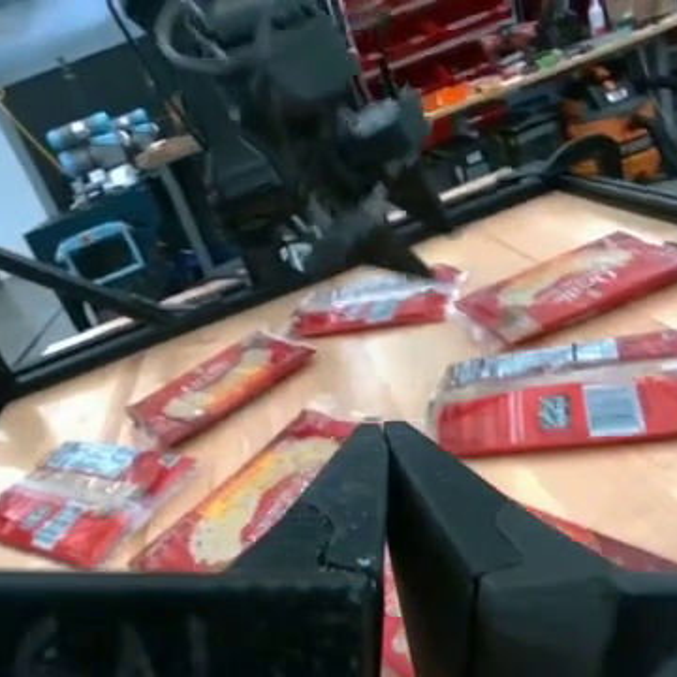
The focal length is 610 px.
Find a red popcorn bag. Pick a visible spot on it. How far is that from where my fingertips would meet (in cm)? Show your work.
Where the fingertips would meet: pixel (377, 447), depth ≈ 10.9 cm
Red popcorn bag: pixel (254, 363), depth ≈ 54.3 cm
Forward = object depth - fingertip depth = 54.3 - 10.9 = 43.4 cm
Right of the fingertips ≈ -6.7 cm
Down from the fingertips ≈ 0.0 cm
Total distance = sqrt(forward^2 + right^2 + down^2) = sqrt(43.4^2 + (-6.7)^2 + 0.0^2) = 43.9 cm
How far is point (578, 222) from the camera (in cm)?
61.3
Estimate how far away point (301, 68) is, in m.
0.402
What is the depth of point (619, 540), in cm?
26.6
